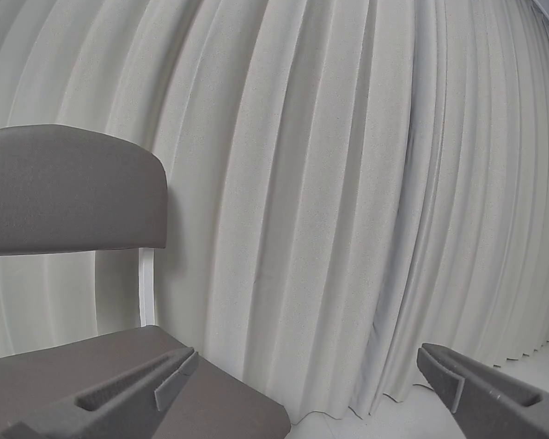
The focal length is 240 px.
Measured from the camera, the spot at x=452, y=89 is sixty-six centimetres away.
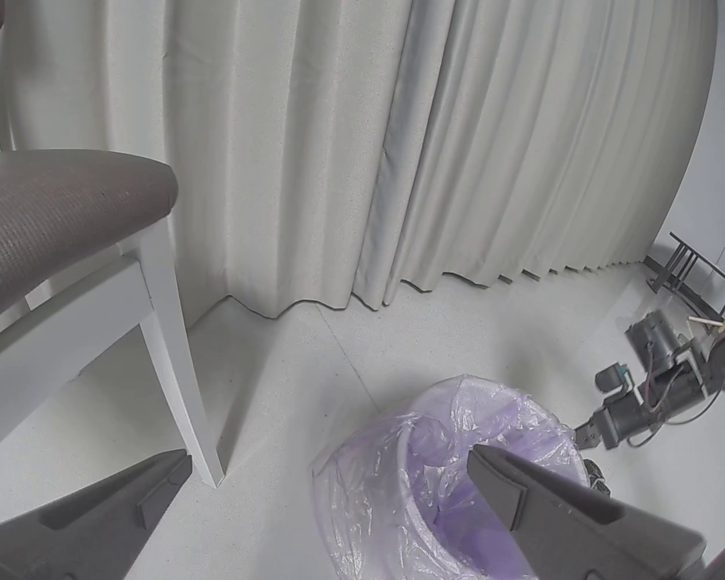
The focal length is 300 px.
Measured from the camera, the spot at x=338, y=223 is sixty-four centimetres away.
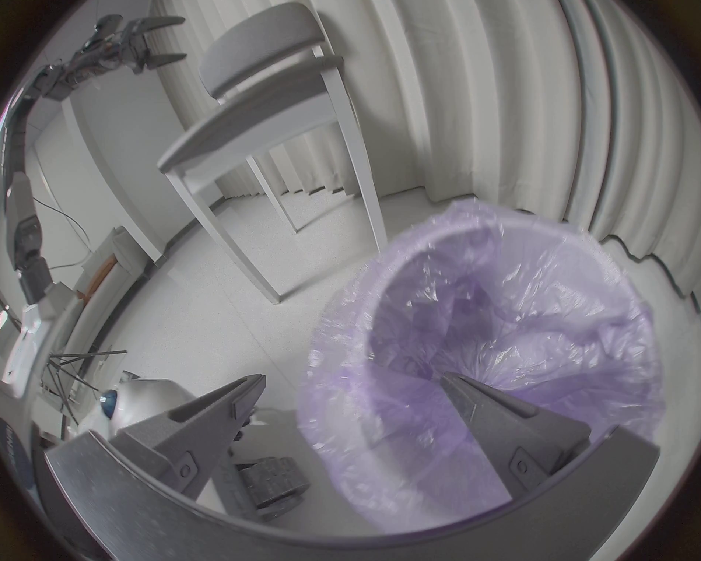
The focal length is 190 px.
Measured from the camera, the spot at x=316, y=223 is seventy-nine centimetres away.
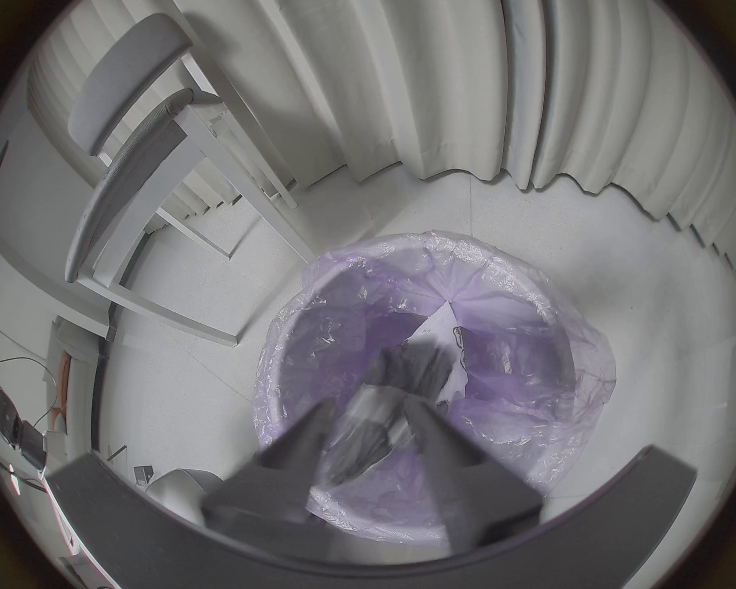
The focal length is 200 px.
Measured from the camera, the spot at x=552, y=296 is eleven centimetres away.
